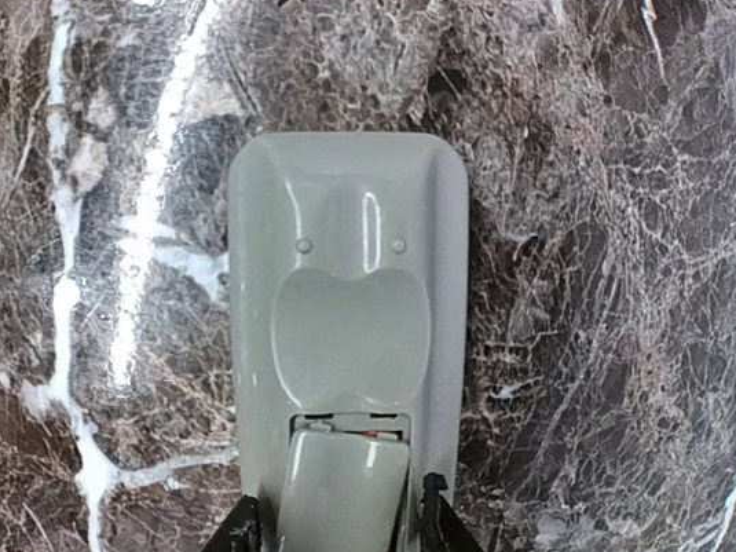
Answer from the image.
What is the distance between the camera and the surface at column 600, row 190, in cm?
About 11.2 centimeters.

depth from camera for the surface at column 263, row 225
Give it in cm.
About 8.6 centimeters.

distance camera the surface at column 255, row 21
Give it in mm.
About 101 millimeters.

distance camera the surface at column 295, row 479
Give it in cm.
About 8.2 centimeters.

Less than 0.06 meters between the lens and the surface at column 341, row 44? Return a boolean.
False

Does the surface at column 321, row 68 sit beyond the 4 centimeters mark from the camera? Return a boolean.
True

